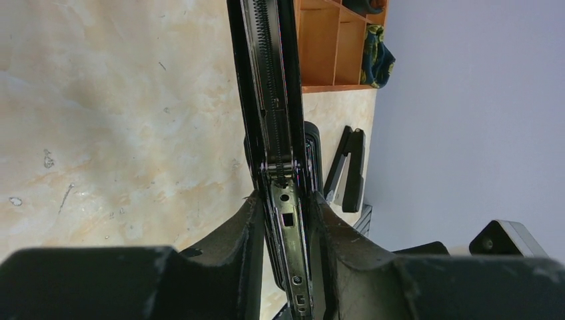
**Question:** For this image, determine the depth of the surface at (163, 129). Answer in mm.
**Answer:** 213 mm.

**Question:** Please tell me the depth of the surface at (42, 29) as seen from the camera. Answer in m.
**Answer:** 0.144 m.

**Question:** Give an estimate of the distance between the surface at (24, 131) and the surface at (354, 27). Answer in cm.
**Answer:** 36.3 cm.

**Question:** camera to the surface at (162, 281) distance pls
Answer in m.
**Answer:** 0.032 m.

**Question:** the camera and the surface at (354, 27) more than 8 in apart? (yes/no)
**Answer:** Yes.

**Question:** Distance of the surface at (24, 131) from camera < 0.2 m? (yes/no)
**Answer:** Yes.

